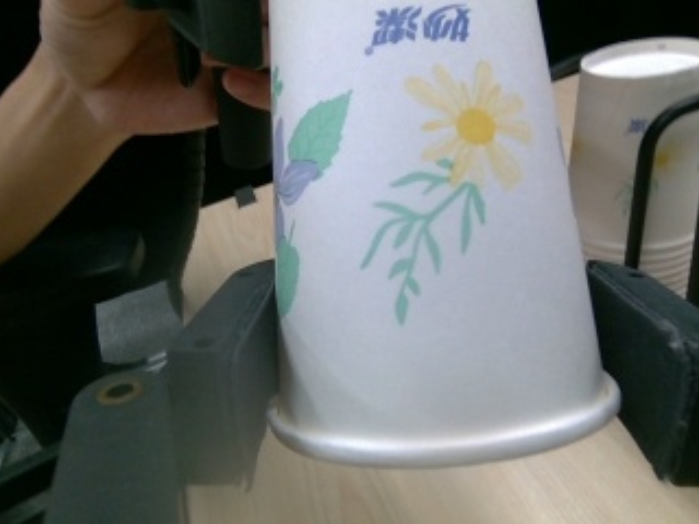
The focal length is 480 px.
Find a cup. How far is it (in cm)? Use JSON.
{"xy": [442, 374], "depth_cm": 5.7}
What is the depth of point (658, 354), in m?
0.064
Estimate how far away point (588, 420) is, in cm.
6.2
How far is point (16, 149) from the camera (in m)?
0.258
